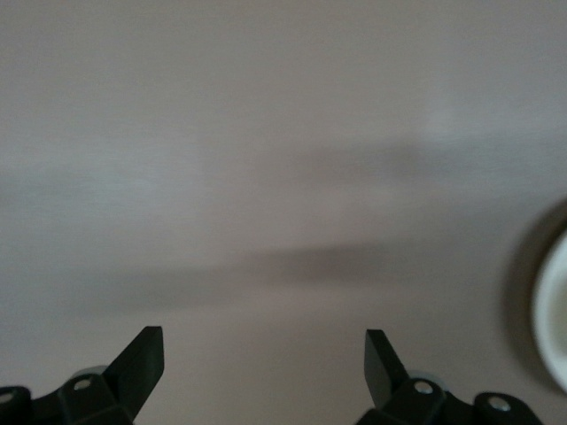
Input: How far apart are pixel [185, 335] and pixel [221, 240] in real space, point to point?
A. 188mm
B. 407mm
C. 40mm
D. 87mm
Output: D.
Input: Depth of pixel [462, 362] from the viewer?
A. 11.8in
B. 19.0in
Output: A.
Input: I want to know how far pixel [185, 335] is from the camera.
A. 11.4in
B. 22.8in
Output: A.
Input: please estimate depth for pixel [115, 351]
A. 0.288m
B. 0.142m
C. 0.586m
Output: A.
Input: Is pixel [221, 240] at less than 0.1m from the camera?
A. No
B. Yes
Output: A.
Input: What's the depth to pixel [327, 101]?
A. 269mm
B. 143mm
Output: A.
